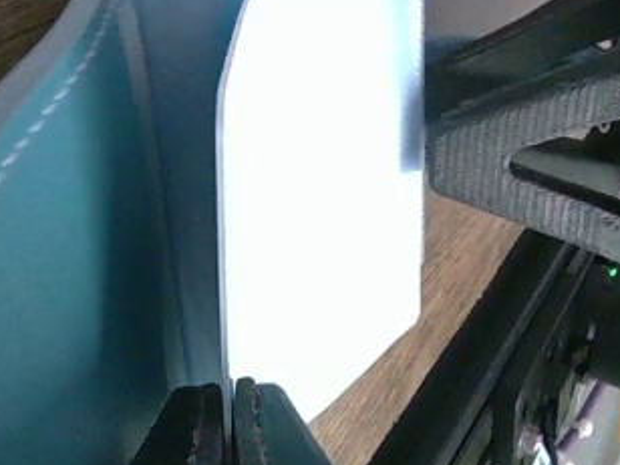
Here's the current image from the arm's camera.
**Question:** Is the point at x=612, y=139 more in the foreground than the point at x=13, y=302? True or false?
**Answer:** False

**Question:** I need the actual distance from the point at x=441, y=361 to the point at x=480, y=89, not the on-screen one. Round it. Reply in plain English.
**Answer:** 5 inches or so.

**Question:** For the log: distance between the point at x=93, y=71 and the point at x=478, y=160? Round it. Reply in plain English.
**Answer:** My estimate is 3 inches.

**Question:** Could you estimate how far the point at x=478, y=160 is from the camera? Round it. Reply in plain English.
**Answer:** It's 6 inches away.

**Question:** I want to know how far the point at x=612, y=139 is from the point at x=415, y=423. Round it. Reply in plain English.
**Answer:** Straight line: 5 inches.

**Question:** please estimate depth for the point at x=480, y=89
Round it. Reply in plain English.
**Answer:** 7 inches from the camera.

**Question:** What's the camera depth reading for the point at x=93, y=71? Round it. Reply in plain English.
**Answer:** Roughly 4 inches.

